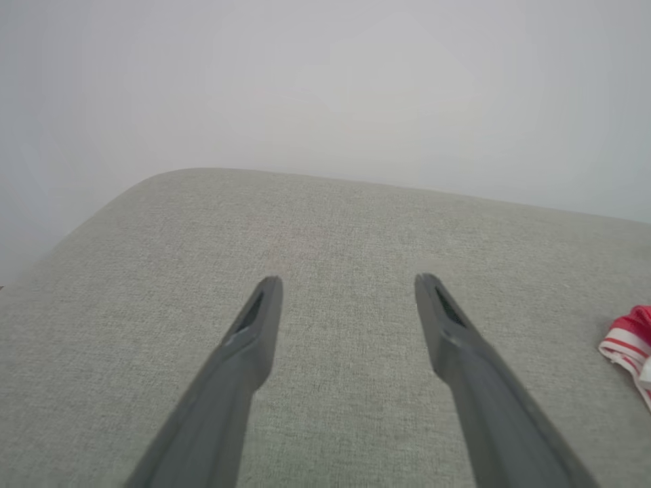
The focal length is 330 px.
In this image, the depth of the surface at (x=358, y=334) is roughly 21.0 cm.
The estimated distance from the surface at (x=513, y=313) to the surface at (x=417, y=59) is 35.8 cm.
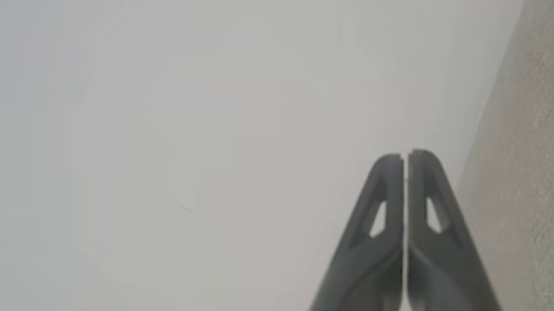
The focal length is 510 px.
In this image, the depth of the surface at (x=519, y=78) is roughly 33.4 cm.
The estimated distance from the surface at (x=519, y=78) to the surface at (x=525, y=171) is 7.4 cm.
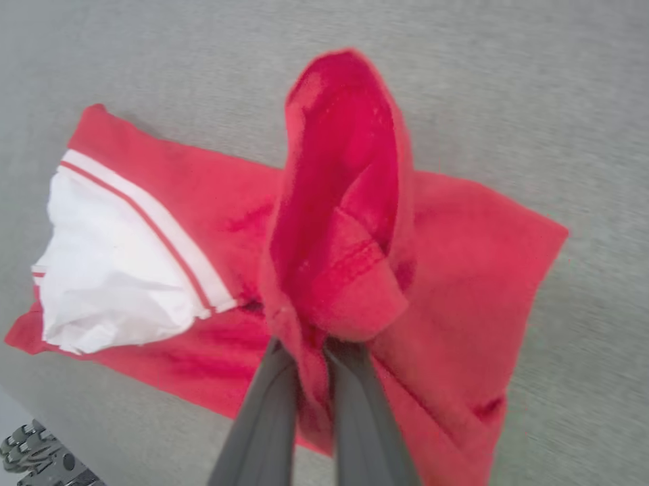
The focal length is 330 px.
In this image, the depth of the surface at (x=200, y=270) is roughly 17.5 cm.
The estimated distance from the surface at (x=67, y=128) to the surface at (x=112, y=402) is 22.9 cm.
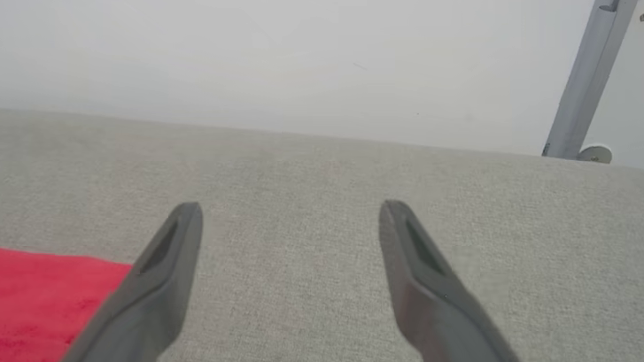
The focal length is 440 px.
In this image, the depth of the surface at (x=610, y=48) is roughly 51.9 cm.
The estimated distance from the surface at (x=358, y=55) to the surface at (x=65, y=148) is 34.7 cm.
